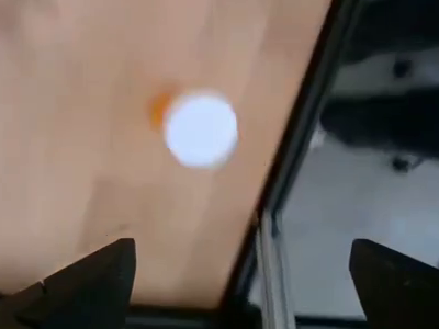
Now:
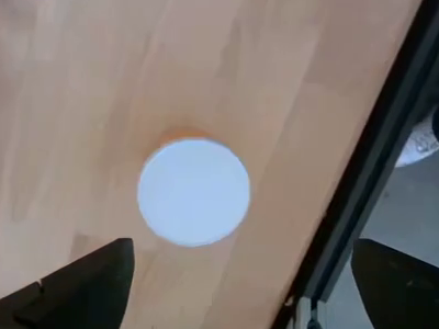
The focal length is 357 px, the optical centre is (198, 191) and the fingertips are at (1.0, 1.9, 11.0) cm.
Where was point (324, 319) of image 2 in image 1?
[282, 227]
